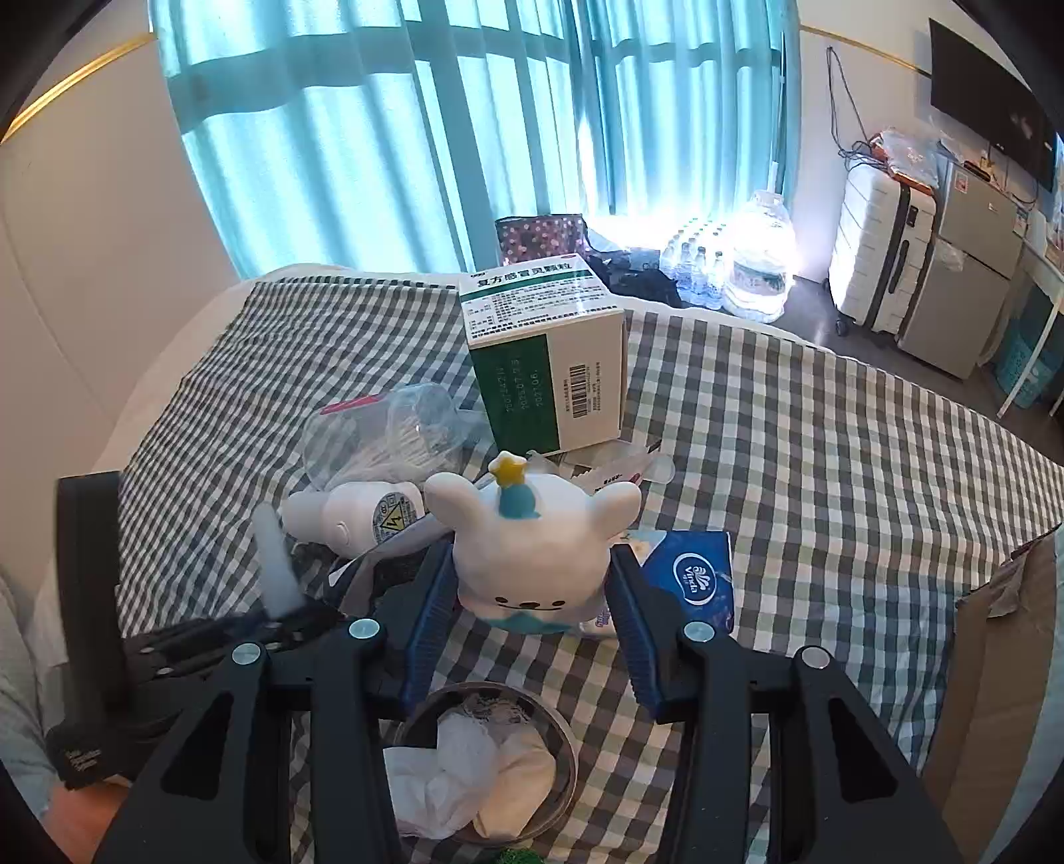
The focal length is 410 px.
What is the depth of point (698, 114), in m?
1.14
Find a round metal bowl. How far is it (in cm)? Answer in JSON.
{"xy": [419, 730], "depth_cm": 13.5}
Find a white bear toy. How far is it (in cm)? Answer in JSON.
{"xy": [533, 538], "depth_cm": 9.4}
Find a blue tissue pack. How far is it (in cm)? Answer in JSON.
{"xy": [689, 565], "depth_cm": 16.6}
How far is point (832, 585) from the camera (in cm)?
15.9
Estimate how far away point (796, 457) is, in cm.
20.6
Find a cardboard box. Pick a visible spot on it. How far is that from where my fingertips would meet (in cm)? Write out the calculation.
Where the fingertips would meet: pixel (533, 559), depth ≈ 12.9 cm
Cardboard box: pixel (544, 328), depth ≈ 17.3 cm
Forward = object depth − fingertip depth = 17.3 − 12.9 = 4.4 cm
Right of the fingertips ≈ 0.5 cm
Down from the fingertips ≈ -8.7 cm
Total distance = √(forward² + right² + down²) = √(4.4² + 0.5² + (-8.7)²) = 9.8 cm
